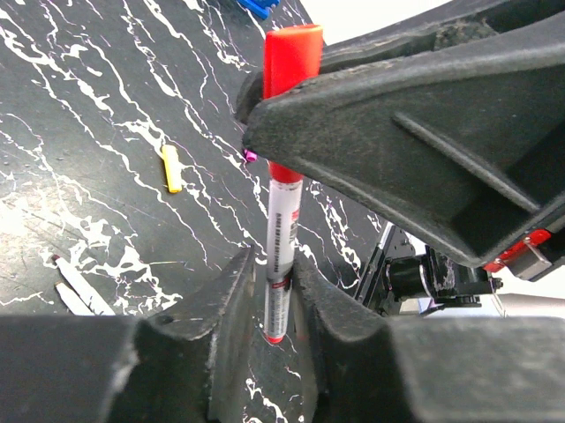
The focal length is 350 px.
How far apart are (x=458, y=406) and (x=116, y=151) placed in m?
0.306

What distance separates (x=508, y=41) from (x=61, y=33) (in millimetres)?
324

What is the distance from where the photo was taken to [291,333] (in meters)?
0.368

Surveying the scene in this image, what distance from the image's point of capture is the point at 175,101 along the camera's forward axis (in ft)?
1.118

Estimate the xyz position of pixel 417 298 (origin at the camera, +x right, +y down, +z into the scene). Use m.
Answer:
(0.204, 0.123, 0.501)

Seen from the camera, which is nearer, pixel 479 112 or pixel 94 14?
pixel 479 112

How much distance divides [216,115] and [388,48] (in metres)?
0.305

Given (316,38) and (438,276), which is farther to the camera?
(438,276)

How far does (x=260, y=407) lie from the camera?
321 mm

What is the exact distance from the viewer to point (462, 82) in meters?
0.079

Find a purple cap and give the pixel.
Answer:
[249, 156]

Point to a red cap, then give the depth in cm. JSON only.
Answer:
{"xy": [290, 62], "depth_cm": 7.6}

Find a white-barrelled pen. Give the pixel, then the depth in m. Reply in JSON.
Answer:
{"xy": [281, 239], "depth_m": 0.116}

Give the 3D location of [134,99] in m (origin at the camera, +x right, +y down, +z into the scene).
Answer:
(-0.128, -0.103, 0.310)

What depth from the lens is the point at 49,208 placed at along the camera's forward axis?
0.243 metres

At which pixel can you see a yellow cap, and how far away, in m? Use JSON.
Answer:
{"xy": [172, 168], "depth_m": 0.311}

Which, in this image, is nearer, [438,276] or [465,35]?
[465,35]

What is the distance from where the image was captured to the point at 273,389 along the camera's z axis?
33.5cm

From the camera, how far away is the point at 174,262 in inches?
11.74

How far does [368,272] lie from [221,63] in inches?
13.35

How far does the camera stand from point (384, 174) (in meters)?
0.094
